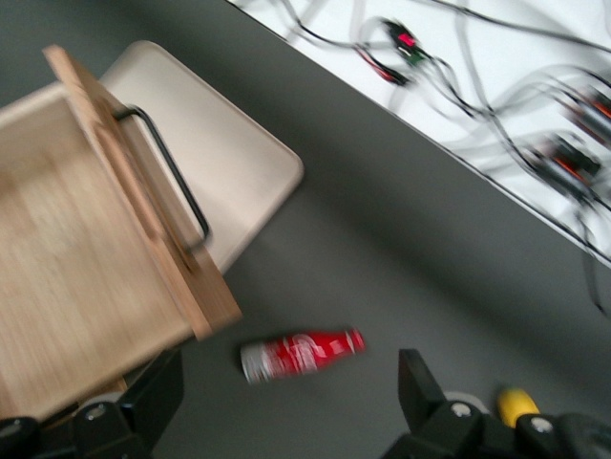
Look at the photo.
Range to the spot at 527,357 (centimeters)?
60.9 cm
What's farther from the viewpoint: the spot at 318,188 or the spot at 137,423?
The spot at 318,188
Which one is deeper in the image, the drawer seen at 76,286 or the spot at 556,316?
The spot at 556,316
